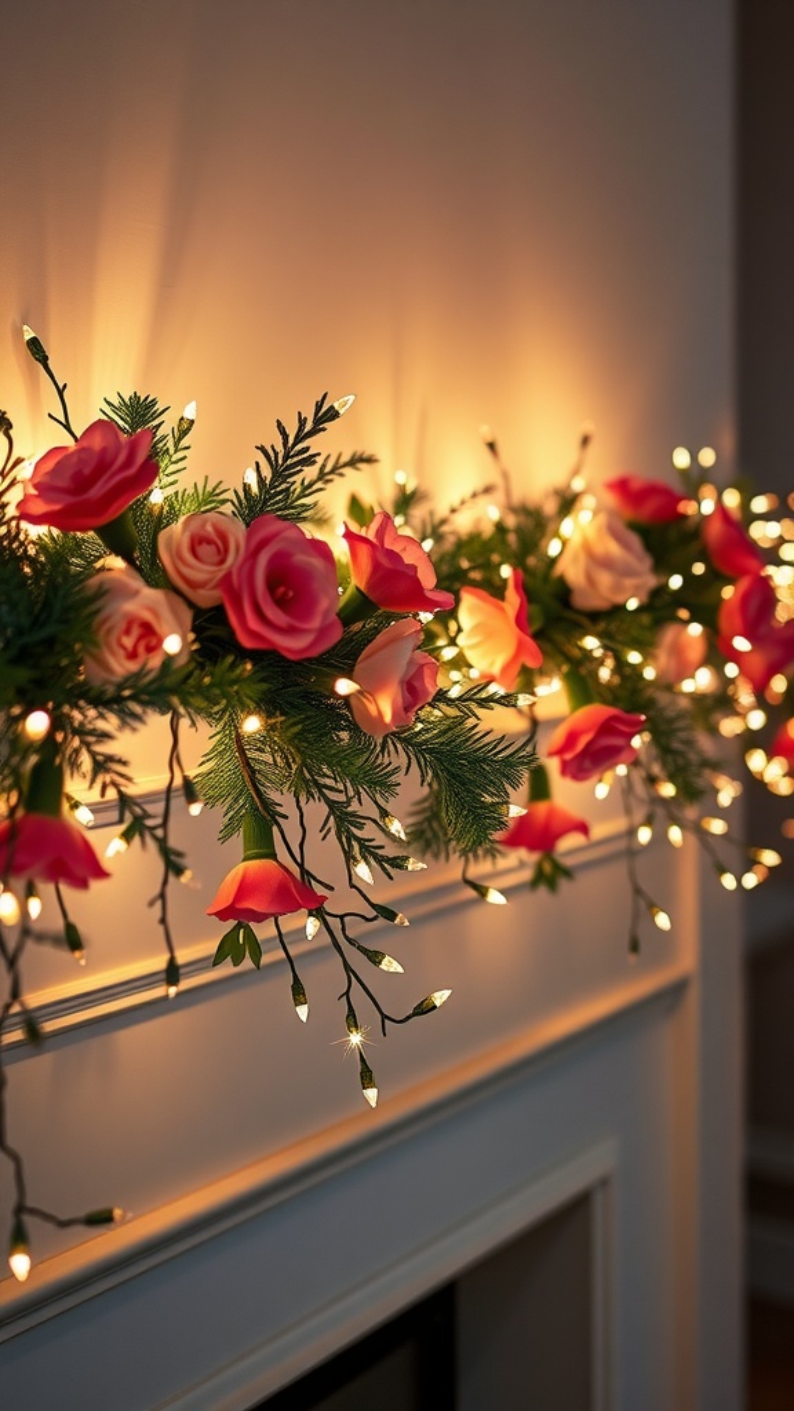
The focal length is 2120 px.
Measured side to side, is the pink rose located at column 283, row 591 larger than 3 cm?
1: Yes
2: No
1
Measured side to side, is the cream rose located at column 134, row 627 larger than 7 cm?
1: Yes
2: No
2
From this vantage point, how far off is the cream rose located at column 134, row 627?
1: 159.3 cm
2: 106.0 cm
2
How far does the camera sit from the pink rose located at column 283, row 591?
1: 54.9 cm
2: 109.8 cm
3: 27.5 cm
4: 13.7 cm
2
